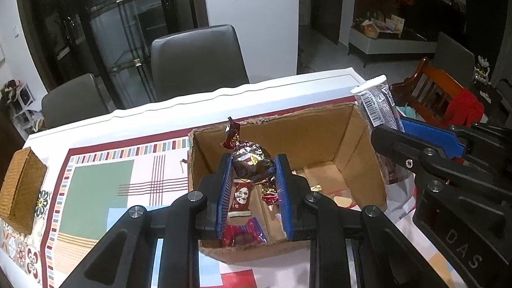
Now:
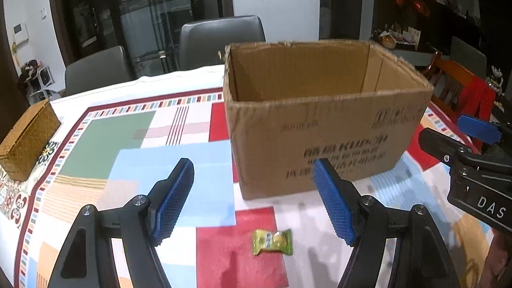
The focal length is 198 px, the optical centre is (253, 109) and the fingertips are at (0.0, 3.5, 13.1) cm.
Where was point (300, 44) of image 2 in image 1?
[272, 120]
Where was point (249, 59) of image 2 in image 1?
[217, 140]
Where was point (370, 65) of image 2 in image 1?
[348, 135]
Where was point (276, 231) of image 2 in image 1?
out of view
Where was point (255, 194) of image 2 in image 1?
[235, 258]
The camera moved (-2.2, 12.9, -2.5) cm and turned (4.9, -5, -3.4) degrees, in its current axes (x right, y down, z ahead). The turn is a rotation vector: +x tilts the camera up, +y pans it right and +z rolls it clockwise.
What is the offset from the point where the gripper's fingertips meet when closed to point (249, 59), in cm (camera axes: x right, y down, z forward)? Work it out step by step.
In image 1: (217, 140)
Lens distortion: small
Corrected for the turn = (217, 140) rotated by (-4.9, 5, 3.4) degrees = (232, 155)
Parallax in y = 155 - 59 = 96 px
Pixels from centre = 155 - 109 = 46 px
Depth = (focal length * move down - pixels from centre * move ahead) / parallax = (198 * 12.9 - 46 * (-2.5)) / 96 = (2554.2 - (-115)) / 96 = 2669.2 / 96 = 27.8 cm
Right of the camera = (x - centre x) * depth / focal length = (249 - 253) * 27.8 / 198 = -0.6 cm
Down from the camera = (y - centre y) * depth / focal length = (59 - 109) * 27.8 / 198 = -7.0 cm
Offset = (right, down, depth) - fingertips = (-0.6, -7.0, 27.8) - (0.0, 3.5, 13.1) = (-0.6, -10.5, 14.7) cm
Between the fingers? no
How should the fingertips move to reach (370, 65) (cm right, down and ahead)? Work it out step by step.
In image 1: (348, 135)
Lens distortion: too large to triangulate
Depth by eye ~ 27.9 cm
Right of the camera ~ 19.2 cm
Down from the camera ~ -7.1 cm
Offset = (right, down, depth) - fingertips = (19.2, -7.1, 27.9) - (0.0, 3.5, 13.1) = (19.2, -10.6, 14.8) cm
Between the fingers? no
